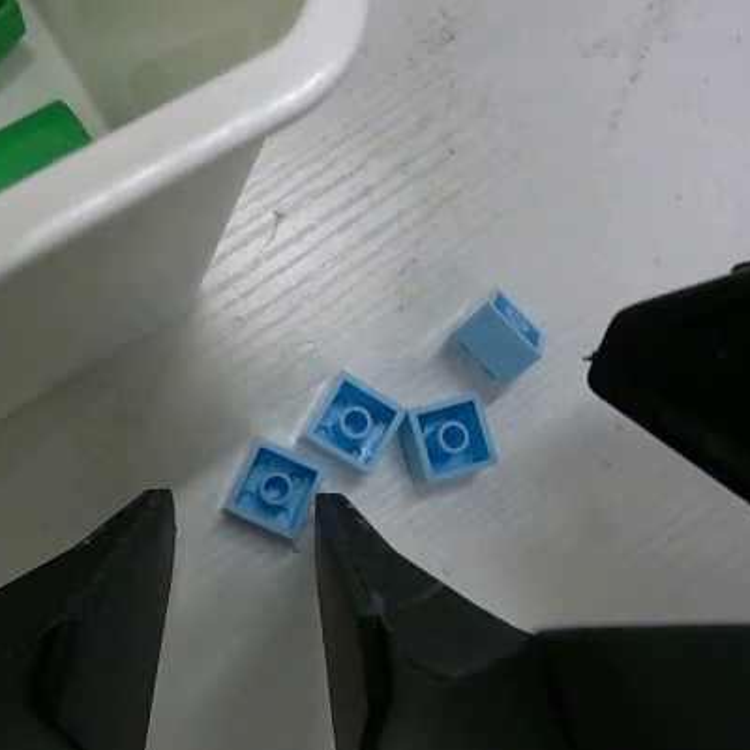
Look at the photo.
Verify: width of the small blue brick located at <499, 338> > 3 cm? Yes or no?
=> No.
